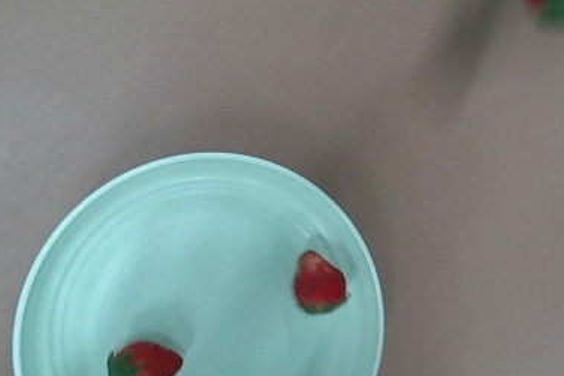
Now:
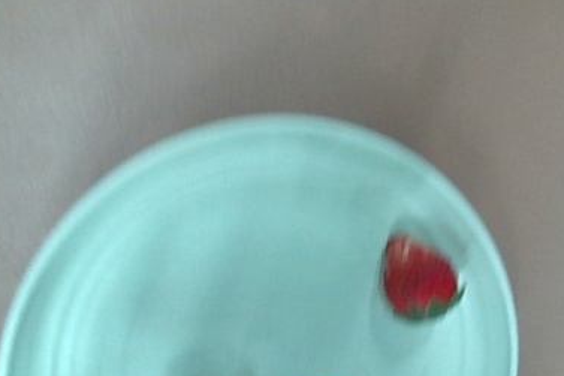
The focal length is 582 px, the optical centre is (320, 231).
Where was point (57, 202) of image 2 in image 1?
[71, 194]
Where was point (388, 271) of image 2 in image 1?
[299, 275]
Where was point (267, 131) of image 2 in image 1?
[224, 162]
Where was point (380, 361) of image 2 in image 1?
[287, 337]
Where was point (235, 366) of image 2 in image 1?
[181, 326]
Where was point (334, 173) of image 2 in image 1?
[267, 197]
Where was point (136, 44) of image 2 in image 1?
[141, 93]
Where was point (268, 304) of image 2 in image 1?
[210, 284]
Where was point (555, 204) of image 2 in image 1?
[425, 240]
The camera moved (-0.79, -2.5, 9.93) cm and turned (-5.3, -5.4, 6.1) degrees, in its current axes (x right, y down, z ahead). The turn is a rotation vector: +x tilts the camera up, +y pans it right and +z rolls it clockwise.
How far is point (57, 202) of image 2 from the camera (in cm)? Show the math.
Match in image 1: (71, 194)
Lens distortion: small
Without the rotation = (71, 194) rotated by (5.3, 5.4, -6.1) degrees = (127, 165)
Disparity in x = 127 - 57 = 70 px
Pixels from centre = 127 - 320 = -193 px
Depth = (focal length * move right - pixels from centre * move ahead) / disparity = (582 * (-0.79) - (-193) * 9.93) / 70 = (-459.78 - (-1916.49)) / 70 = 1456.71 / 70 = 20.8 cm
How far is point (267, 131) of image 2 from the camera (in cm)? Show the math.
Match in image 1: (224, 162)
Lens distortion: small
Without the rotation = (224, 162) rotated by (5.3, 5.4, -6.1) degrees = (269, 116)
Disparity in y = 116 - 131 = -15 px
Pixels from centre = 116 - 231 = -115 px
Depth = (focal length * move down - pixels from centre * move ahead) / disparity = (582 * (-2.5) - (-115) * 9.93) / (-15) = (-1455 - (-1141.95)) / (-15) = -313.05 / (-15) = 20.9 cm
